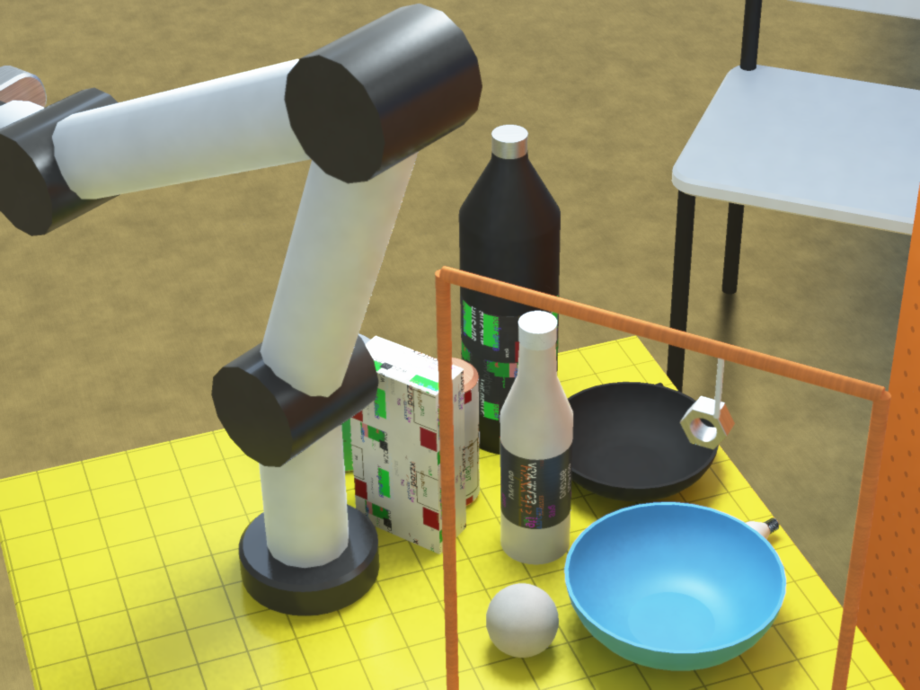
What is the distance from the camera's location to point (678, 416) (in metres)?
1.700

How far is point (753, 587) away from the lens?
151.5 cm

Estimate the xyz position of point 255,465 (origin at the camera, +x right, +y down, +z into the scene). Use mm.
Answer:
(-187, 110, 1688)

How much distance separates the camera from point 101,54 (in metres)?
4.255

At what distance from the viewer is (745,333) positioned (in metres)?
3.319

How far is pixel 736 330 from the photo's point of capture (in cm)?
332.9

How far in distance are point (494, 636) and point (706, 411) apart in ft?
1.450

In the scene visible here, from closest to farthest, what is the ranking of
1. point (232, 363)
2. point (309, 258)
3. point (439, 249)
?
point (309, 258) < point (232, 363) < point (439, 249)

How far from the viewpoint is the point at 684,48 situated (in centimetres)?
423.7

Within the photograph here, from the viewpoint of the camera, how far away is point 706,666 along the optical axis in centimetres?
143.0

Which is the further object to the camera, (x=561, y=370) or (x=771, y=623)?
(x=561, y=370)

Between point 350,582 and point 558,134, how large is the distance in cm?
250.3

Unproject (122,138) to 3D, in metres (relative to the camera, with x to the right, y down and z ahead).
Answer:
(-0.251, -0.154, 1.379)

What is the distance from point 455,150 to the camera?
3871 millimetres

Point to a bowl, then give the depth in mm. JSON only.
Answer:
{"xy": [634, 442], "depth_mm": 1701}

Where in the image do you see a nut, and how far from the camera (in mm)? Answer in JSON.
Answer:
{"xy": [702, 431], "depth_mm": 1101}

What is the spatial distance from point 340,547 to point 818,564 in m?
1.455

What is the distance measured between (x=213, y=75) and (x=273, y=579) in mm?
2798

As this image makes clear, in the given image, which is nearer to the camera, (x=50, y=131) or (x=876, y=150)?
(x=50, y=131)
